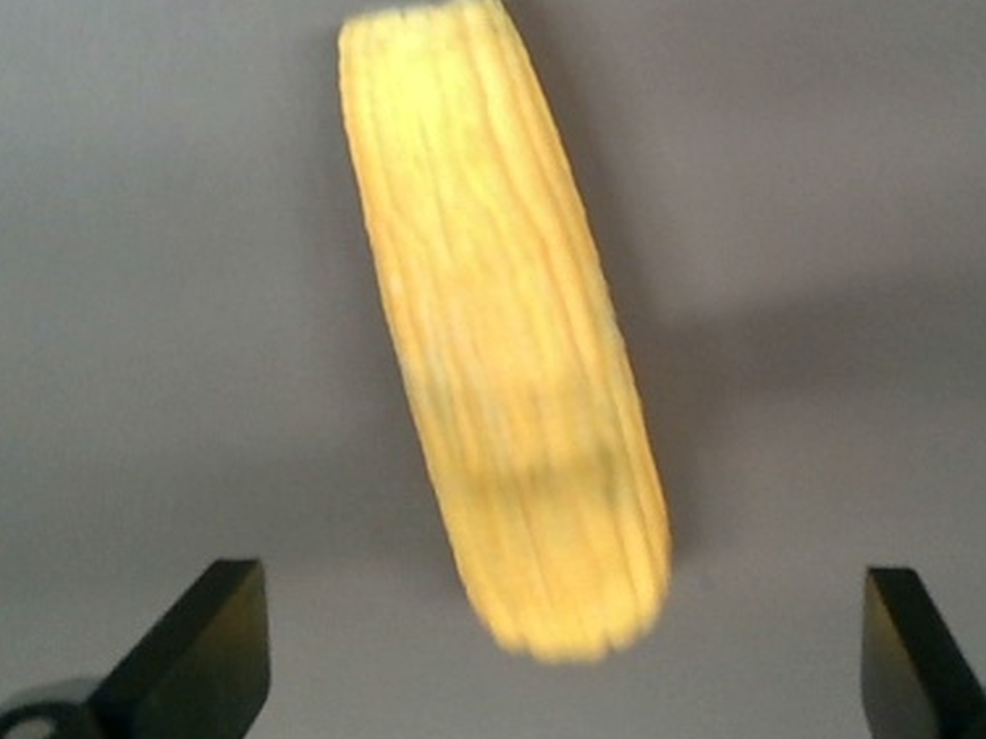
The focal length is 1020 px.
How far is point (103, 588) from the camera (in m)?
0.27
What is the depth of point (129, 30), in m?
0.23
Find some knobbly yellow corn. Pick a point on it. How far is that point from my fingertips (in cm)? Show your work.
Where the fingertips would meet: pixel (574, 590), depth ≈ 16.4 cm
Knobbly yellow corn: pixel (496, 302), depth ≈ 21.2 cm
Ahead = object depth − fingertip depth = 21.2 − 16.4 = 4.8 cm
Right of the fingertips ≈ -1.9 cm
Down from the fingertips ≈ -4.3 cm
Straight-line distance = √(ahead² + right² + down²) = √(4.8² + (-1.9)² + (-4.3)²) = 6.7 cm
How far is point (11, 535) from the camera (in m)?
0.27
